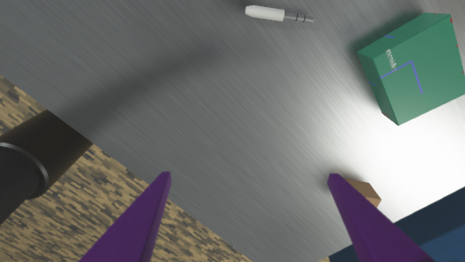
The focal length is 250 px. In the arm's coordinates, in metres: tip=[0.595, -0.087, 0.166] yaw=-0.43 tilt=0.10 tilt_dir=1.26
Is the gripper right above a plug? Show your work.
Plug: pixel (276, 14)
Where the gripper would land: (241, 81)
Gap right in the picture: about 0.030 m
Gap up in the picture: about 0.069 m
Picture right, in the arm's axes = (cos(yaw), sin(yaw)) = (cos(-0.43), sin(-0.43)) = (0.909, -0.417)
Picture up, in the arm's axes = (-sin(yaw), cos(yaw)) = (0.417, 0.909)
Move = gap right * picture right + gap up * picture up = 0.030 * (0.909, -0.417) + 0.069 * (0.417, 0.909) = (0.056, 0.050) m
Goal = tip + move = (0.595, -0.087) + (0.056, 0.050) = (0.651, -0.037) m
Length of the move = sqrt(0.056^2 + 0.050^2) = 0.075 m
Lined up (within 0.02 m)? 0.075 >= 0.02, so no
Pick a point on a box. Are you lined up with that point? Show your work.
Box: pixel (415, 68)
Where the gripper would land: (241, 81)
Gap right in the picture: about 0.161 m
Gap up in the picture: about 0.025 m
Picture right, in the arm's axes = (cos(yaw), sin(yaw)) = (cos(-0.43), sin(-0.43)) = (0.909, -0.417)
Picture up, in the arm's axes = (-sin(yaw), cos(yaw)) = (0.417, 0.909)
Move = gap right * picture right + gap up * picture up = 0.161 * (0.909, -0.417) + 0.025 * (0.417, 0.909) = (0.157, -0.044) m
Goal = tip + move = (0.595, -0.087) + (0.157, -0.044) = (0.752, -0.131) m
Length of the move = sqrt(0.157^2 + (-0.044)^2) = 0.163 m
Lined up (within 0.02 m)? 0.163 >= 0.02, so no
